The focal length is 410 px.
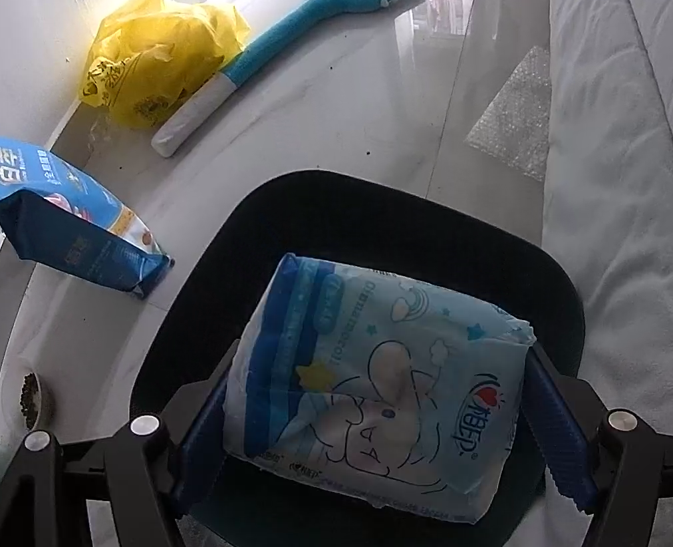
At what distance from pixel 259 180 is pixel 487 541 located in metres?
0.56

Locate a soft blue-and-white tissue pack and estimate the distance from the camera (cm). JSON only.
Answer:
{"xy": [384, 382], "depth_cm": 9.2}

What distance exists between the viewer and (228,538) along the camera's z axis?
17.9 centimetres

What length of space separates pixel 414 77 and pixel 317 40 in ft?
0.76

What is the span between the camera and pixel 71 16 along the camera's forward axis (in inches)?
22.18

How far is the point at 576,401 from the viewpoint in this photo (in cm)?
7.9

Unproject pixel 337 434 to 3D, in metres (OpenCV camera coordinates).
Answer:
(0.000, 0.037, 0.089)

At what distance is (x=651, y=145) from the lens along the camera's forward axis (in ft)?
0.42

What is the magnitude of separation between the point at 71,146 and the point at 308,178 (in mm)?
716

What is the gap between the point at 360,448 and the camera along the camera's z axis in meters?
0.09

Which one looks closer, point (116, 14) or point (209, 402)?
point (209, 402)

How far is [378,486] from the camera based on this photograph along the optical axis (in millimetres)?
88

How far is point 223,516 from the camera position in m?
0.20

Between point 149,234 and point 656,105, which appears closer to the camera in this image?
point 656,105

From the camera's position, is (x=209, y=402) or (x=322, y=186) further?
(x=322, y=186)

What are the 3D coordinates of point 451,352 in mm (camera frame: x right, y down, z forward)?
(27, 19, 94)

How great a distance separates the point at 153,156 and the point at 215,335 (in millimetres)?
575

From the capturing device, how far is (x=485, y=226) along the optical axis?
21.1cm
